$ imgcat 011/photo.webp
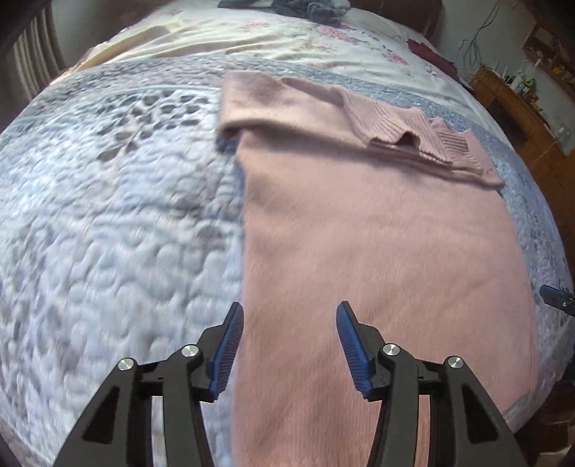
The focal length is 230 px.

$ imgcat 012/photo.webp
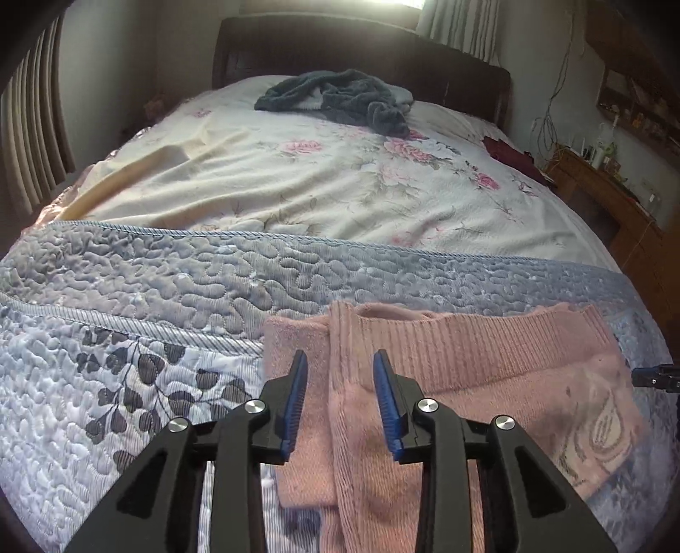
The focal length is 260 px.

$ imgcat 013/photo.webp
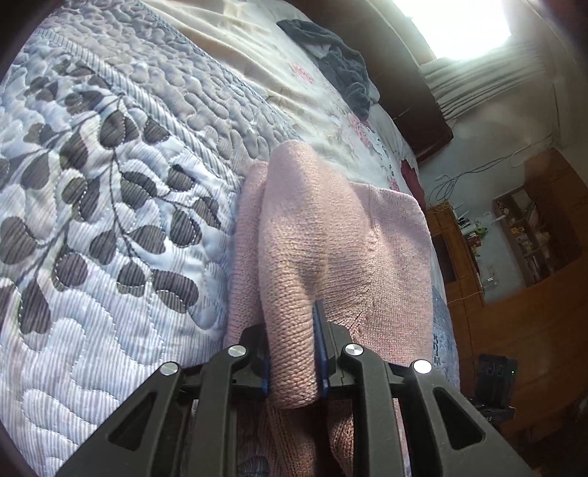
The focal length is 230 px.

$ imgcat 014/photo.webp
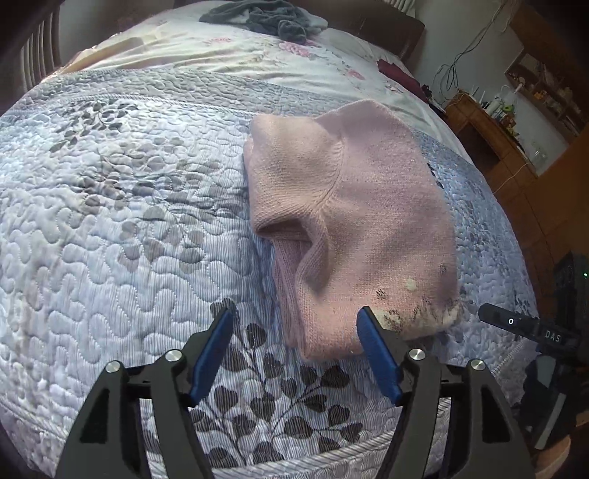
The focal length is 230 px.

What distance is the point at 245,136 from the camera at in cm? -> 30.4 centimeters
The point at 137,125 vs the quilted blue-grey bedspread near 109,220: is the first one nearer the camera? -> no
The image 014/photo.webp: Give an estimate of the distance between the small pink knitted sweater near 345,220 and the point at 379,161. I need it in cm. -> 9.3 centimeters
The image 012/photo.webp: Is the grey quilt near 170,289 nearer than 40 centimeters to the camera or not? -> yes
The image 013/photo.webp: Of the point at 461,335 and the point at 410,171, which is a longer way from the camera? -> the point at 461,335
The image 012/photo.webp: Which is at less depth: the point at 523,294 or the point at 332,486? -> the point at 332,486
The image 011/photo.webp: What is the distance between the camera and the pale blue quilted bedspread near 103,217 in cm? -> 14.7 centimeters
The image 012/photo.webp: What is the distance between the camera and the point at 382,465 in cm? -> 14.9 centimeters
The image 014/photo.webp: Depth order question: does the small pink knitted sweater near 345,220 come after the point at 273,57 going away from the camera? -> no
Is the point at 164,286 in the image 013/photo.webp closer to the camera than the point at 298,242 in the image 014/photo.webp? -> yes
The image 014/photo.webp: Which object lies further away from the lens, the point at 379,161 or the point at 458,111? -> the point at 458,111
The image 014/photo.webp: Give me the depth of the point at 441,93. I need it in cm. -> 144.5 centimeters
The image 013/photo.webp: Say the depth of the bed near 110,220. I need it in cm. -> 8.3 centimeters
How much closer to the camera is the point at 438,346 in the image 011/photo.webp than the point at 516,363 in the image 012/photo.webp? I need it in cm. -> 6.2 centimeters
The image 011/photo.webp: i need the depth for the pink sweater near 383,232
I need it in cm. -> 20.3 centimeters
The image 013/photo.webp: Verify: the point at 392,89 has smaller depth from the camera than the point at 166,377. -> no
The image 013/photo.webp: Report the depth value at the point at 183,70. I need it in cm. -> 14.6 centimeters
